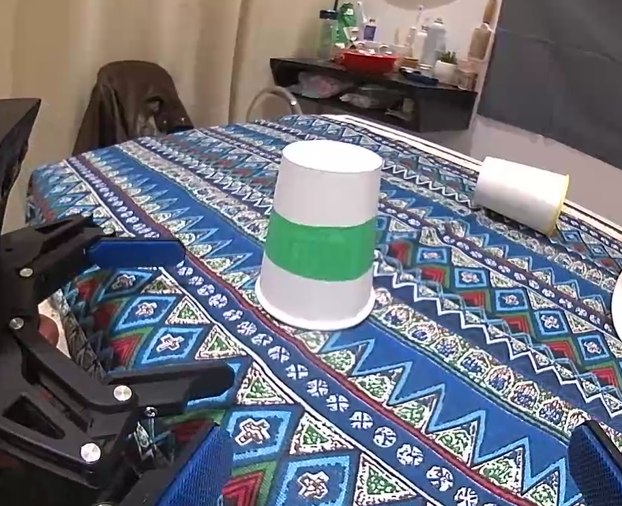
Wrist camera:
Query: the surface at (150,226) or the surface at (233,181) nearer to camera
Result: the surface at (150,226)
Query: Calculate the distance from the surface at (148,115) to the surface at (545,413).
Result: 128.1 centimeters
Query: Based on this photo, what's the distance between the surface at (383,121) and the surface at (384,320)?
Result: 106.2 centimeters
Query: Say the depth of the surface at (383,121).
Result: 120.3 centimeters
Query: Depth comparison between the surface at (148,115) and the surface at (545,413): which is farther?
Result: the surface at (148,115)
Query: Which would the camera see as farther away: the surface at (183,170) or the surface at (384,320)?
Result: the surface at (183,170)
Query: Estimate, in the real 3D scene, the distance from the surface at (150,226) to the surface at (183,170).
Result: 13.2 centimeters
